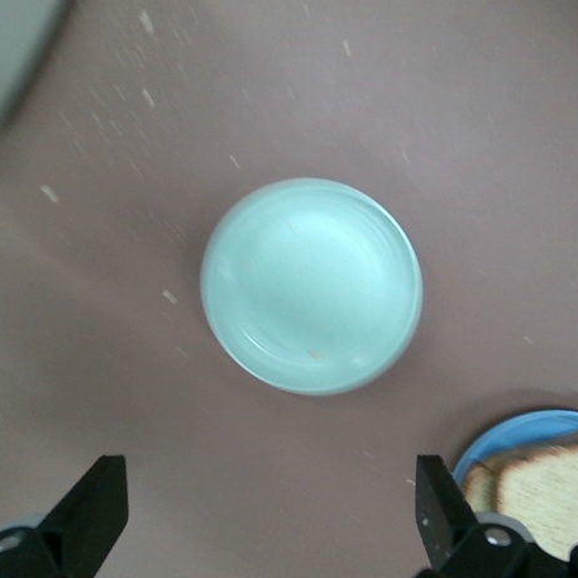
Prompt: How wide should I open the fingers to get around the blue plate at [313, 287]?
Response: 8.3 inches.

Prompt: How far is the blue plate at [313, 287] from me, looking through this camera?
Response: 18.6 inches.

